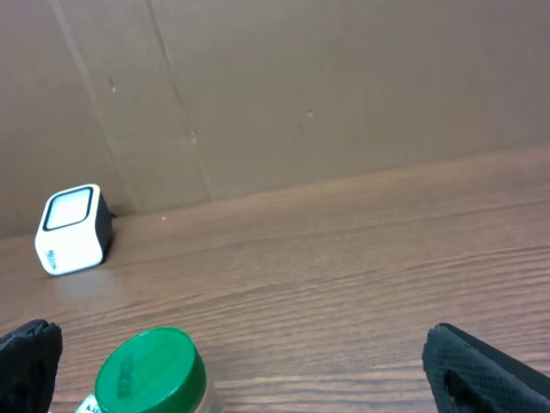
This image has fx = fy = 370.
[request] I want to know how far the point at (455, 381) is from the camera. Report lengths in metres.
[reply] Roughly 0.085 m.
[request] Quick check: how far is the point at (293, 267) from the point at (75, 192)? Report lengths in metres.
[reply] I get 0.379 m.
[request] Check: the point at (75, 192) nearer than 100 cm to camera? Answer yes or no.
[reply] yes
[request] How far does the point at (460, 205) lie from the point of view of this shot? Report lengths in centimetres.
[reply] The point at (460, 205) sits about 47.8 cm away.
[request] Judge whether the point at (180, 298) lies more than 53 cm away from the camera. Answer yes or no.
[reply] no
